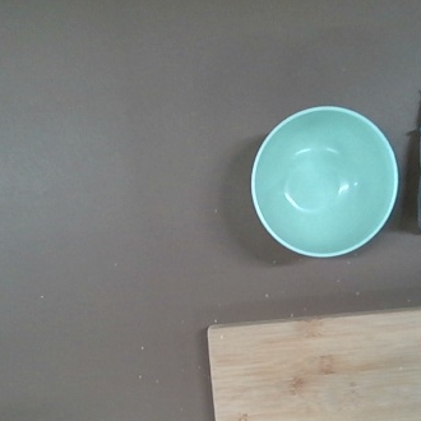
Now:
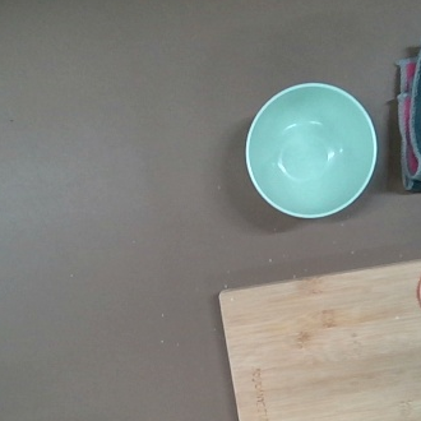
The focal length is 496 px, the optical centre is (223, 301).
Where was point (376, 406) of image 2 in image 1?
out of view
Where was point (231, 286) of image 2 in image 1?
[221, 321]
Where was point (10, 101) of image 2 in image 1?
out of view
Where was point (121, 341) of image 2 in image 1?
[94, 373]
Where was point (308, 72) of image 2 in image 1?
[324, 91]
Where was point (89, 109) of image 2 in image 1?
[75, 110]
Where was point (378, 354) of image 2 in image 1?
[376, 405]
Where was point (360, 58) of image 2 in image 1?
[383, 81]
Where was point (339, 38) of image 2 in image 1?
[362, 58]
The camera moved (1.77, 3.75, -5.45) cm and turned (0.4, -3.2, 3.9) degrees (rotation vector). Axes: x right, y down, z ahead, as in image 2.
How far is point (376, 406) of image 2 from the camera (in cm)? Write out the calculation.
Same point in image 1: out of view, so can't triangulate
Depth by eye: about 53.0 cm
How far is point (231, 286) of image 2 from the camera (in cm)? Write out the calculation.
Same point in image 1: (221, 321)
Lens distortion: small
With the camera's turn undone = (221, 321) rotated by (-0.4, 3.2, -3.9) degrees = (250, 324)
Parallax in y = 324 - 286 = 38 px
Pixels from centre = 324 - 301 = 23 px
Depth = (focal length * move down - pixels from centre * move ahead) / parallax = (496 * 3.75 - 23 * (-5.45)) / 38 = (1860 - (-125.35)) / 38 = 1985.35 / 38 = 52.2 cm
